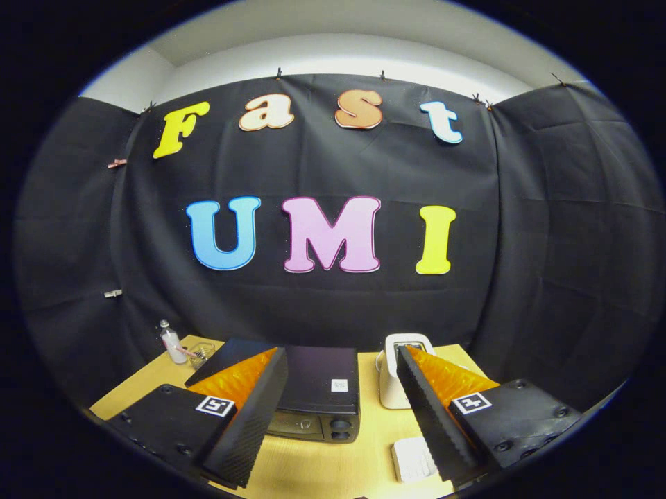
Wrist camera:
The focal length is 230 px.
Would you say point <243, 111> or the toaster oven at <316, 396> is farther from the camera? point <243, 111>
Tell me how far into the scene point <499, 320> sits, measured from the camera. [centimeters] Leave out the unit. 81
Checking: how far is point <401, 291> from my camera right now, in centimeters? Leave out the unit. 86
I'd like to know the distance between the toaster oven at <316, 396> and point <467, 197>. [centimeters] Leave out the unit. 97
